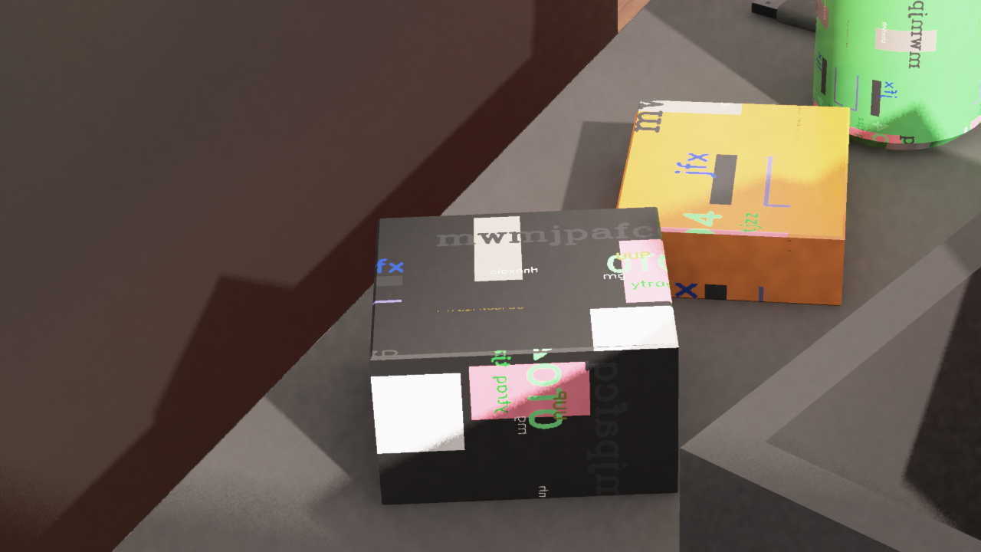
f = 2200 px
Prompt: Quick sanity check: the point at (579,455) more than 140 centimeters out from the camera? True or false?
Response: False

Prompt: Quick sanity check: the box at pixel (523,356) more than 40 centimeters out from the camera? True or false?
Response: True

Prompt: Quick sanity check: the point at (574,430) more than 20 centimeters out from the camera? True or false?
Response: True

Prompt: Quick sanity check: the point at (178,275) more than 40 centimeters out from the camera? True or false?
Response: True

Prompt: Quick sanity check: the point at (631,261) more than 40 centimeters out from the camera? True or false?
Response: True

Prompt: Quick sanity check: the point at (255,337) more than 110 centimeters out from the camera? True or false?
Response: False

Prompt: Where along the depth axis is the point at (672,489), counting from the camera?
Response: 62.0 centimeters

